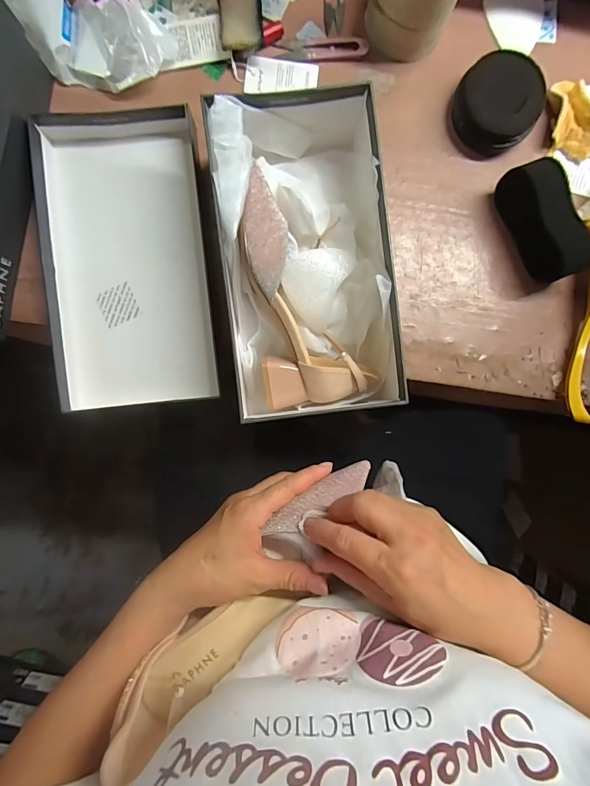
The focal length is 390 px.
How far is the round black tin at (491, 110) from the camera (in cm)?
42.8
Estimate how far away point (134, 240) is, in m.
0.405
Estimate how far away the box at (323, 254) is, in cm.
39.5
